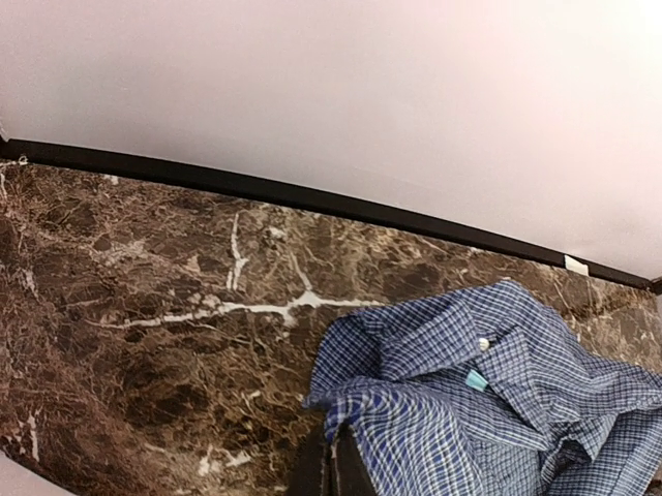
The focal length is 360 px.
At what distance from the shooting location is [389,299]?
1.076 feet

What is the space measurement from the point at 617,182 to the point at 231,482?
0.471 m

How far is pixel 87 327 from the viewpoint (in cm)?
24.1

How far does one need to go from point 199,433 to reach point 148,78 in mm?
278

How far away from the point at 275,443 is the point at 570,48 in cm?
36.4

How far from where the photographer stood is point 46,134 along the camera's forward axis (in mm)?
280

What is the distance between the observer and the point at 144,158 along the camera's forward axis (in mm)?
315

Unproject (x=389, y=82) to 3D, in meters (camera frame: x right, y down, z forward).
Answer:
(0.048, -0.118, 0.228)

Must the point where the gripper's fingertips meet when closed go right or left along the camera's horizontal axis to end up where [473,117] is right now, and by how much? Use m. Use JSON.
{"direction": "right", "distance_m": 0.116}

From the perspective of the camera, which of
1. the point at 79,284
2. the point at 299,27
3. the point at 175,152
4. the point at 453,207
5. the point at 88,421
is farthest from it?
the point at 453,207

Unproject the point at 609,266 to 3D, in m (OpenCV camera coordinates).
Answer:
(0.518, 0.030, 0.492)

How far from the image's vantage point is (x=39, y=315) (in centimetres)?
23.0

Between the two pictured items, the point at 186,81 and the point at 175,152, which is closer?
the point at 186,81

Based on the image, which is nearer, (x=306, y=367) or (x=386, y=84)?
(x=386, y=84)

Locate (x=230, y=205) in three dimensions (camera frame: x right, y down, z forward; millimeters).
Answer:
(-84, -40, 316)

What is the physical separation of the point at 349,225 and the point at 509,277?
209mm

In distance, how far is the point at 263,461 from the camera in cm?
24.6

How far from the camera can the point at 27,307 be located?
0.228m

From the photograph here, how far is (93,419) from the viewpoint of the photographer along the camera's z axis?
0.714ft

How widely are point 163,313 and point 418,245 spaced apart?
253mm

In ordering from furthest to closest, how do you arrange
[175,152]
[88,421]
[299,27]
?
1. [175,152]
2. [88,421]
3. [299,27]

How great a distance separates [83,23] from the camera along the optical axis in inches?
6.80

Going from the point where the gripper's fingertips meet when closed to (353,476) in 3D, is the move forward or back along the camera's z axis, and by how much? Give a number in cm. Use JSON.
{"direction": "back", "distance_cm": 2.8}

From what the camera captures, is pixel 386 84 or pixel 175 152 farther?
pixel 175 152

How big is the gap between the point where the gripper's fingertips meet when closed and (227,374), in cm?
19.4

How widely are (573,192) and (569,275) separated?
0.533 ft

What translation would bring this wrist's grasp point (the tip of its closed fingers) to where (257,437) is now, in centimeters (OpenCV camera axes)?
(-5.4, 9.6, 16.0)
